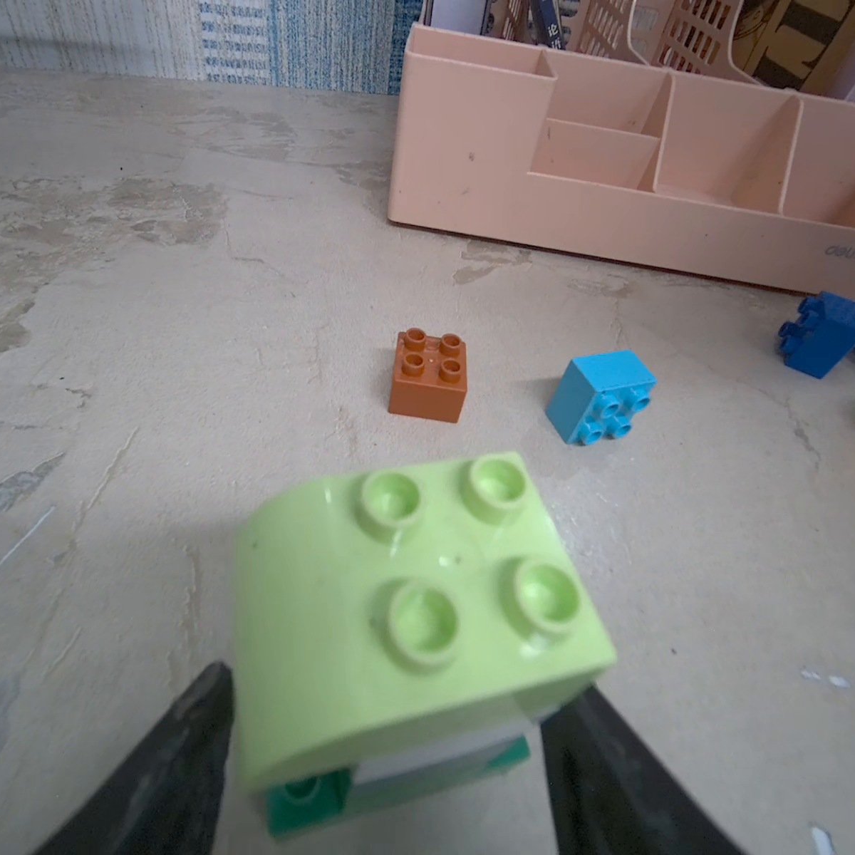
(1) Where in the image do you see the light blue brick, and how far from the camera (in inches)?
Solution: (600, 395), 7.3 inches
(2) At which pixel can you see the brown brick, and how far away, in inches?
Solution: (428, 375), 7.6 inches
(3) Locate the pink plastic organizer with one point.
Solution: (623, 221)
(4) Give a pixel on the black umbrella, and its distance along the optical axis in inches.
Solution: No black umbrella in view
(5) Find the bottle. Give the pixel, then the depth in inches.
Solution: Not found
